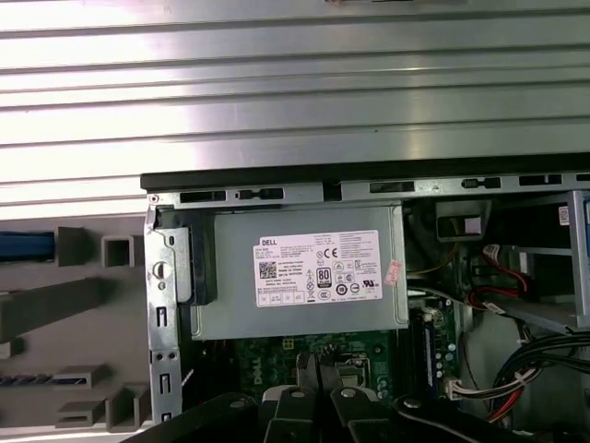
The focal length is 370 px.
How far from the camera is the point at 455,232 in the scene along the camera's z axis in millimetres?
231

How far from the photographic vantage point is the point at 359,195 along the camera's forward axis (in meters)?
0.216

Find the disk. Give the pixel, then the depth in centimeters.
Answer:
[23, 245], 29.7 centimeters

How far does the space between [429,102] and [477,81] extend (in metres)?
0.059

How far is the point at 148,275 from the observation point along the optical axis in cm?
20.9

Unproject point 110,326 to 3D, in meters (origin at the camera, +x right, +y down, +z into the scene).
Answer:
(-0.187, 0.101, 0.369)

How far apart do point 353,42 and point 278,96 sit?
3.91 inches

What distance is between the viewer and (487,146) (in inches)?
15.30

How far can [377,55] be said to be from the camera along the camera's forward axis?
389 millimetres

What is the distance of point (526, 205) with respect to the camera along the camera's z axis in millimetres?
274

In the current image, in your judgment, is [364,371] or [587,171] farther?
[364,371]

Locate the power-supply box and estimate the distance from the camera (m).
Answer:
[304,272], 0.223 m

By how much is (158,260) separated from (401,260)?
0.145m

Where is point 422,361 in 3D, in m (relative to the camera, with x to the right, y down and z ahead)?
(0.123, 0.129, 0.348)

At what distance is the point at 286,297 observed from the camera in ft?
0.731

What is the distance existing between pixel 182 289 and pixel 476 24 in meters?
0.409

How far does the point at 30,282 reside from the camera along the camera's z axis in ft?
1.195

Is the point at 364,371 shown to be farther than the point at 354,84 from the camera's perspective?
No
